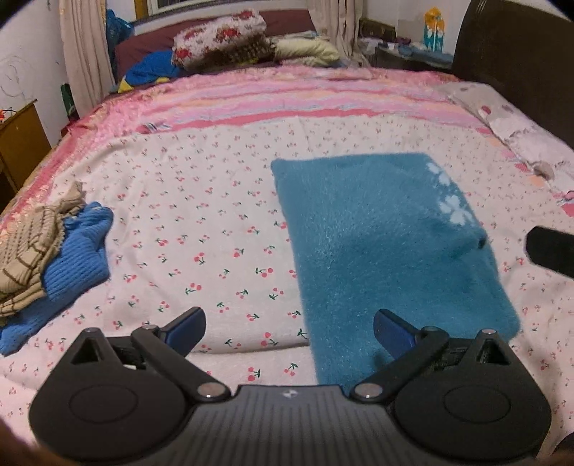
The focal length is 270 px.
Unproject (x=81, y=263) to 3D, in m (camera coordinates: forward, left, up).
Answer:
(0.252, 0.253, -0.017)

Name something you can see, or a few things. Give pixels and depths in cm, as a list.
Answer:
- bed [215,200]: 38.1 cm

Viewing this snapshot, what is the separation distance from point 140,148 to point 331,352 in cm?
53.4

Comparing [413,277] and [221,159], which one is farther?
[221,159]

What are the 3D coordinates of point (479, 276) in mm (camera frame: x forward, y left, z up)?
(210, -186, -27)

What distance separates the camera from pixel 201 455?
38mm

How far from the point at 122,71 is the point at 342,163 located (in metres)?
2.222

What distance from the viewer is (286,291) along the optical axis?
0.270 meters

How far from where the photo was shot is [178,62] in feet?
4.006

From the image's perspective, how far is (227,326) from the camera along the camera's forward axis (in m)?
0.241

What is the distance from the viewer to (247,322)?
0.806 ft

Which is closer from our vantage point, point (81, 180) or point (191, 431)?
point (191, 431)

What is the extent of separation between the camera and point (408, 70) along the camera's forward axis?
3.789 feet

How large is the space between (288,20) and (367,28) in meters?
0.590

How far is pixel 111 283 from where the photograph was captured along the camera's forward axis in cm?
26.3

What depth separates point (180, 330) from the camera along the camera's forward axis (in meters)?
0.110

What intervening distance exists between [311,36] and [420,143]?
132.2 cm

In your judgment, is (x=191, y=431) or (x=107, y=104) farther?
(x=107, y=104)
